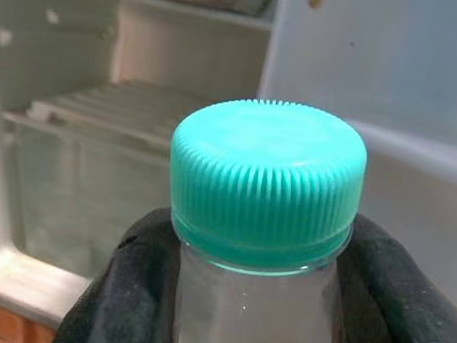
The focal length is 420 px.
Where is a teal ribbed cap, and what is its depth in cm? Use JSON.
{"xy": [267, 174], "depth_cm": 6.0}
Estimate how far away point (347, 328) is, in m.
0.077
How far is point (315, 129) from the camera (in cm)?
7.5
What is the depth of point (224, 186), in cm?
6.2
